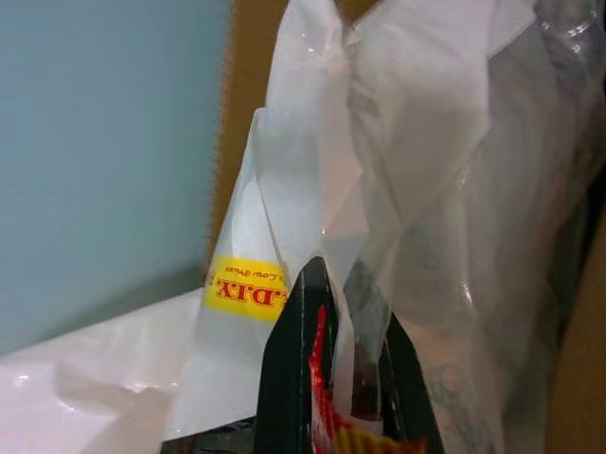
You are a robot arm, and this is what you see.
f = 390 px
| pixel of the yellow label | (244, 288) |
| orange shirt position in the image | no orange shirt visible |
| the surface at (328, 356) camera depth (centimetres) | 6.8 |
